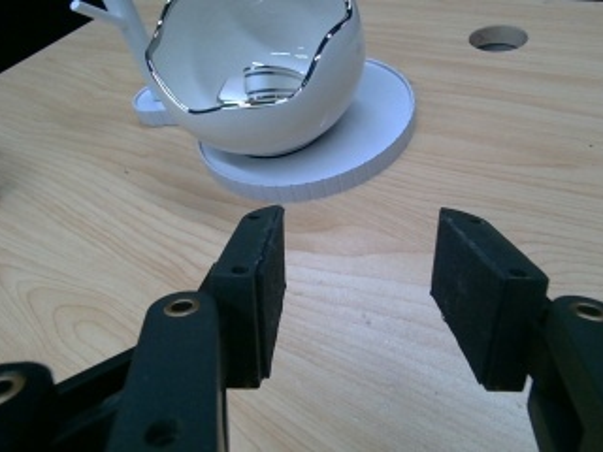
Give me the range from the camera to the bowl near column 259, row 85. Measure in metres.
0.290 metres
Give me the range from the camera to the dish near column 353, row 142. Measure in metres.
0.278 metres
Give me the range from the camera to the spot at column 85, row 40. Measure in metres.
0.555 metres
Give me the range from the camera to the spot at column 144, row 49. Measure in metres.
0.342 metres
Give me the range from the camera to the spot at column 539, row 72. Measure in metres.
0.310 metres
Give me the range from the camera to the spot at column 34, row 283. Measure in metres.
0.273 metres
